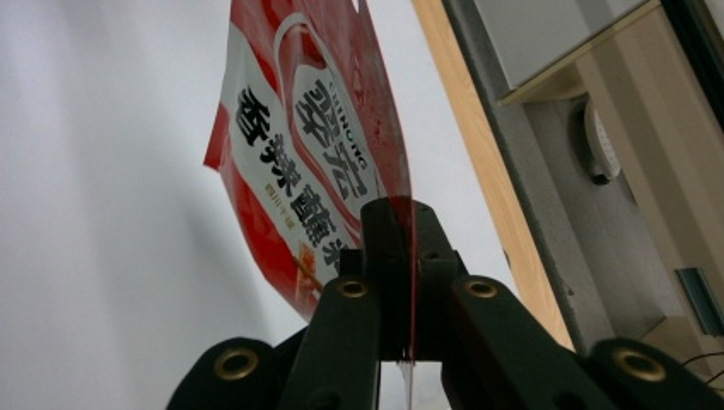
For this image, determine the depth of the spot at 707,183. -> About 106.6 centimetres from the camera.
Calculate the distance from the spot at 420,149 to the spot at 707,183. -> 112.1 centimetres
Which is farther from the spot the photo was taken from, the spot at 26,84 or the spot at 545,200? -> The spot at 545,200 is farther.
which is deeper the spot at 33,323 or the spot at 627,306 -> Looks like the spot at 627,306.
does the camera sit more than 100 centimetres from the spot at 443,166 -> no
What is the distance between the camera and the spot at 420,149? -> About 44.2 centimetres.
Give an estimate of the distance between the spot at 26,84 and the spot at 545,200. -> I'd say 160.3 centimetres.
